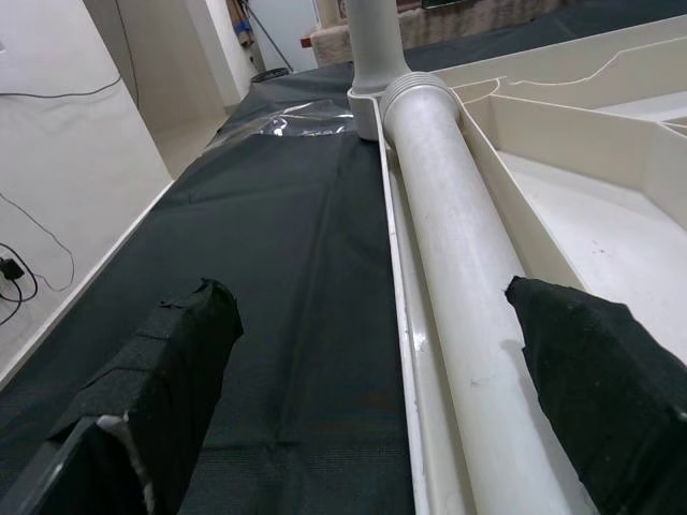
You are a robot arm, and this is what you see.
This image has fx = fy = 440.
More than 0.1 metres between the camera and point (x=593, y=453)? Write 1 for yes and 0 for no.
0
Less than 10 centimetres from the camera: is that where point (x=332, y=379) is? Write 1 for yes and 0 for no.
0
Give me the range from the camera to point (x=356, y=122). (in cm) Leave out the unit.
35.7
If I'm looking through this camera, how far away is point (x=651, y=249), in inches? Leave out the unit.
7.1
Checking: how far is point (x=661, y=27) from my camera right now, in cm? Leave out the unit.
31.1
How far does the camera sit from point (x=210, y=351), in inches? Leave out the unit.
3.4
